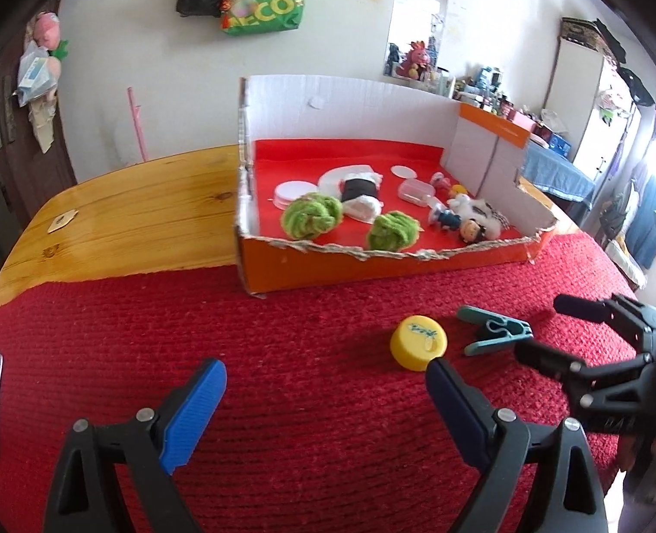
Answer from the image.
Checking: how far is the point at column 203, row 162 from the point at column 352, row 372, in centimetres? About 33.0 centimetres
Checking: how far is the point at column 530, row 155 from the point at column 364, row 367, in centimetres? About 116.8 centimetres
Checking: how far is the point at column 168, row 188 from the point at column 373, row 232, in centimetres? About 24.4 centimetres
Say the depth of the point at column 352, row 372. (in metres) About 0.131 metres
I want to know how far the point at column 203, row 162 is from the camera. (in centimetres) About 31.7 centimetres
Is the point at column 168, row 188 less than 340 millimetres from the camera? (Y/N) Y
